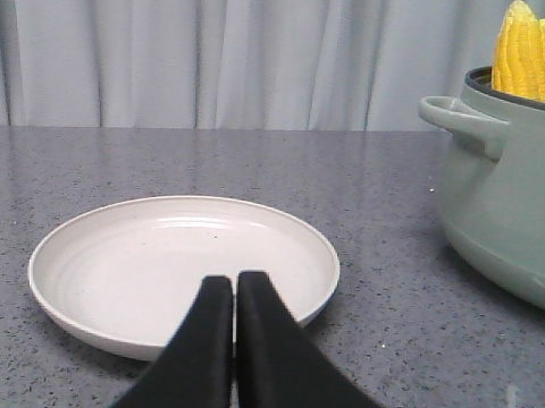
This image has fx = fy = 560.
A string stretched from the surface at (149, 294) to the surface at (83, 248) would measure 7.0 cm.
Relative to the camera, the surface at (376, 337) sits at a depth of 34.5 cm.
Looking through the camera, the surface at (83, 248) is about 39.3 cm away.
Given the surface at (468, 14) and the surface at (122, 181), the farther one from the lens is the surface at (468, 14).
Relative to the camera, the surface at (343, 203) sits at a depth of 53.6 cm.
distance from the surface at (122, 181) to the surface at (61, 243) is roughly 17.7 cm
